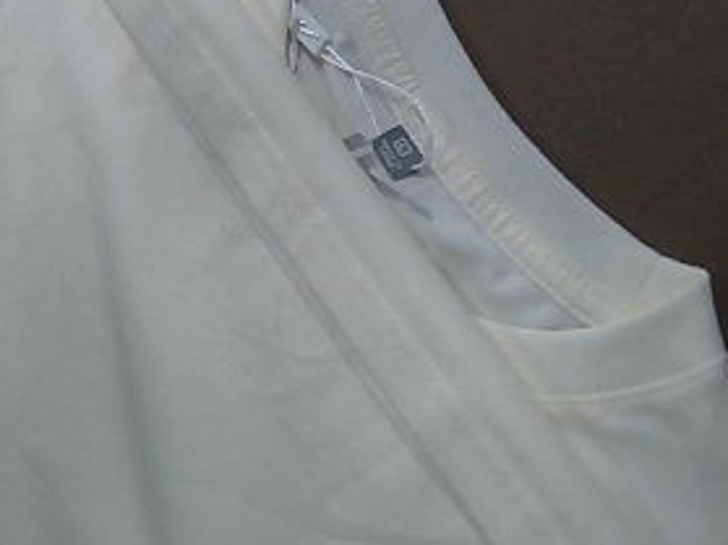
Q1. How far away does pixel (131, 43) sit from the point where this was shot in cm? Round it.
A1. 39 centimetres.

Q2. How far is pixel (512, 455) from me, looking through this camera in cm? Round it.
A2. 35 centimetres.

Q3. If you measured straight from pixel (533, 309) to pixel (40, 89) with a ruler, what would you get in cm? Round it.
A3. 18 centimetres.

